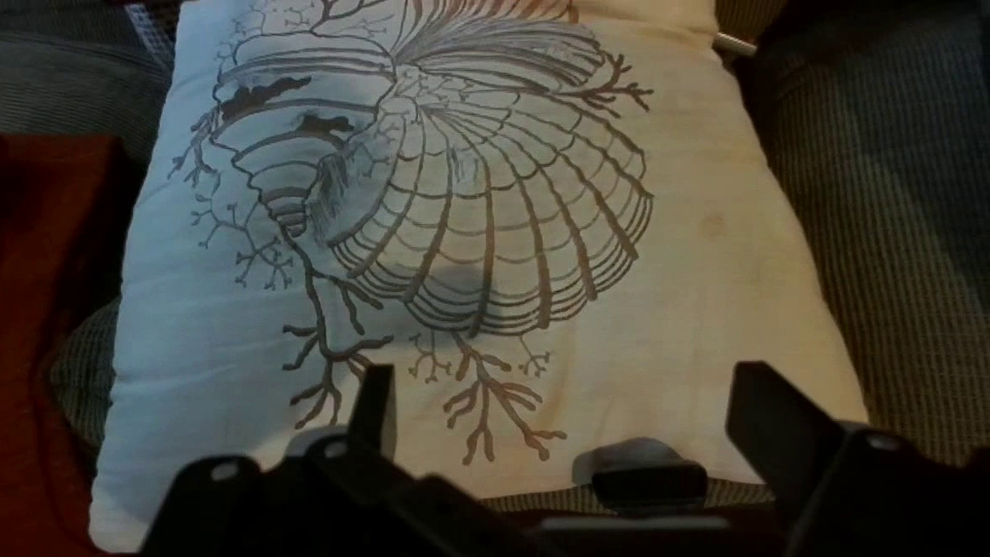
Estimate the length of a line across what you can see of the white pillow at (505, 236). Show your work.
Real span: about 37.0 cm
Edges: (124, 280), (788, 205)
Span in the image = sqrt((788 - 124)^2 + (280 - 205)^2) = 668 px
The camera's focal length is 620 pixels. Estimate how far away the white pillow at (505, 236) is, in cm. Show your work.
Distance from the camera = focal length * real span / span in the image = 620 * 37.0 / 668 = 34.3 cm
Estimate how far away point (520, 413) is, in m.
0.310
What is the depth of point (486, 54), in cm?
37.7
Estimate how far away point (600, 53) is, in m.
0.382
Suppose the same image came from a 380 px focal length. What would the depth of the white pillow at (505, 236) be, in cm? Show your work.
Distance from the camera = focal length * real span / span in the image = 380 * 37.0 / 668 = 21.0 cm
